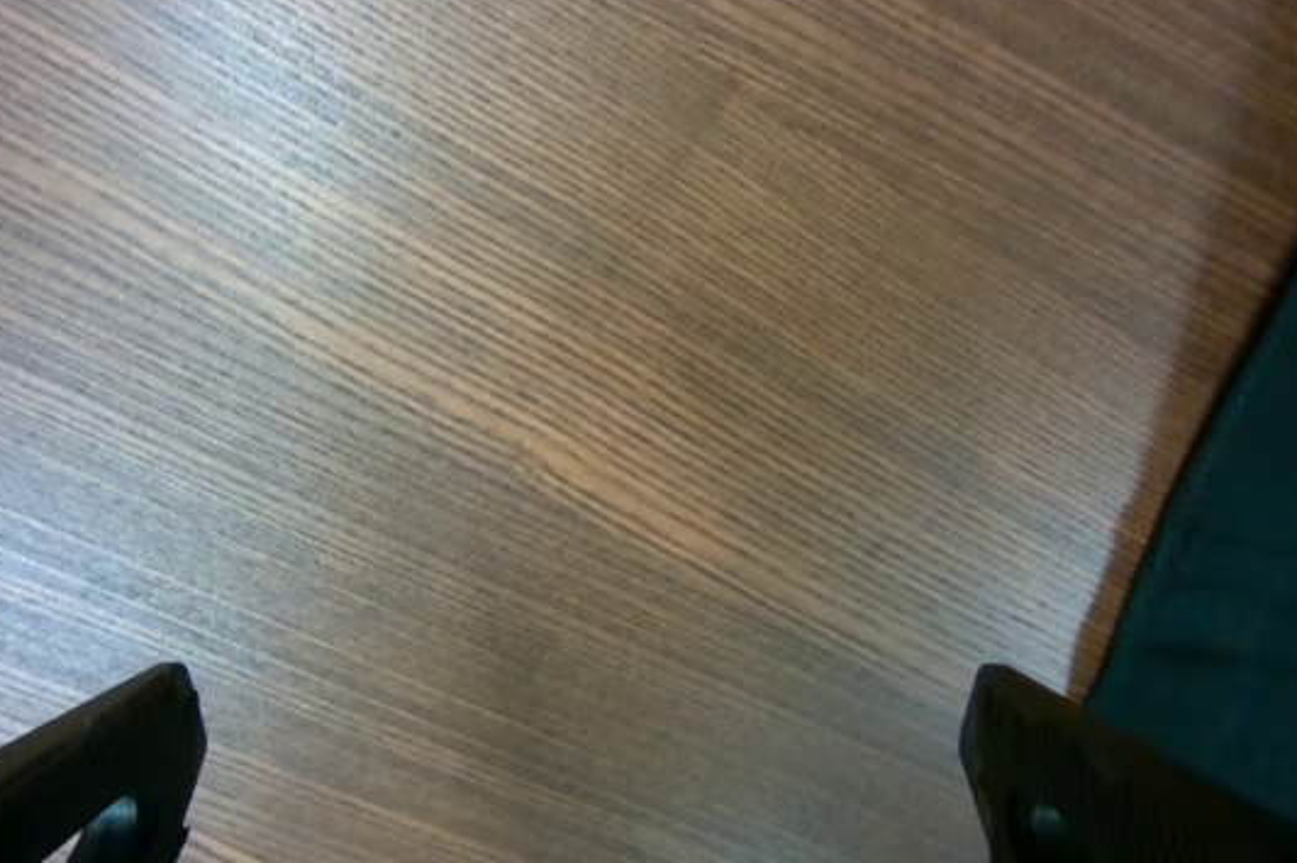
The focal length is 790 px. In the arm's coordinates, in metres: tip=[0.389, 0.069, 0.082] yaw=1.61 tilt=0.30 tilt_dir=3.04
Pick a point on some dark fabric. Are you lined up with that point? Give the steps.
Dark fabric: pixel (1234, 671)
Going straight down, the gripper lands at: (567, 507)
Offset right in the image ≈ 0.175 m
Offset up in the image ≈ -0.045 m
Image right, in the arm's axes = (cos(yaw), sin(yaw)) = (cos(1.61), sin(1.61)) = (-0.039, 0.999)
Image up, in the arm's axes = (-sin(yaw), cos(yaw)) = (-0.999, -0.039)
Move = offset right × image right + offset up × image up = 0.175 × (-0.039, 0.999) + (-0.045) × (-0.999, -0.039) = (0.038, 0.177) m
New position = tip + move = (0.389, 0.069) + (0.038, 0.177) = (0.427, 0.246) m
Distance to move = √(0.038² + 0.177²) = 0.181 m
Lined up (within 0.02 m)? 0.181 ≥ 0.02, so no
